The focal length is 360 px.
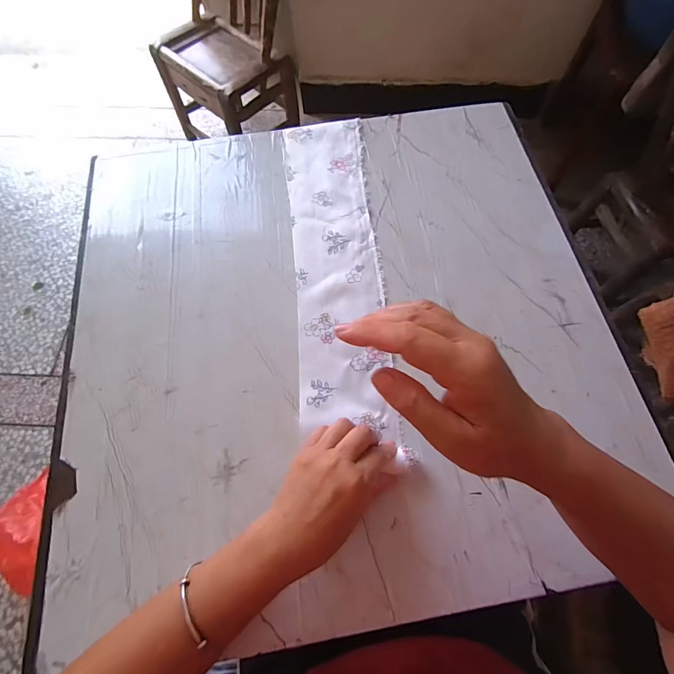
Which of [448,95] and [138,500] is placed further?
[448,95]

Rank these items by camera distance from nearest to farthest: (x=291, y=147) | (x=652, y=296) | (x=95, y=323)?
(x=95, y=323)
(x=291, y=147)
(x=652, y=296)

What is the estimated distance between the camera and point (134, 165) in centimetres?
52.4

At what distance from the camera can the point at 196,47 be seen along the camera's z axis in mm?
1243

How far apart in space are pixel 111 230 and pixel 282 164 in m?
0.238

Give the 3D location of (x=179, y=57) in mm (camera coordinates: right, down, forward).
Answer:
(-487, -866, 1200)

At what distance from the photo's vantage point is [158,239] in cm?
47.4

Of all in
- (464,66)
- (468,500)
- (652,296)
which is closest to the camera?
(468,500)

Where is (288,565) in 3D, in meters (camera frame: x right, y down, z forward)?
(-0.036, 0.171, 0.264)

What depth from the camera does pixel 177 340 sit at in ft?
1.355

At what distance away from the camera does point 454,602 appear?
301mm

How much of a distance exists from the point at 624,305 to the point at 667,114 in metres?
0.417

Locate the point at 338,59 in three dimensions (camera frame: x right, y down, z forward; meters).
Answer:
(0.008, -0.979, 1.343)

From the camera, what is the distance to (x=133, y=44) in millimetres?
1895

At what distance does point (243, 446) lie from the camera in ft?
1.189

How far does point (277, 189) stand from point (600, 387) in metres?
0.453

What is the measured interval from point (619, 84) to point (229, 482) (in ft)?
4.230

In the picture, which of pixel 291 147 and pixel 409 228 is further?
pixel 291 147

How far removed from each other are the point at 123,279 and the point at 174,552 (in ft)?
1.017

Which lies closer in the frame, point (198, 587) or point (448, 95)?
point (198, 587)

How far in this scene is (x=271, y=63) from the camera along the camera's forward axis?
1126mm

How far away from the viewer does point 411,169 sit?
0.509 metres

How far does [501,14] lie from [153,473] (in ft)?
5.532
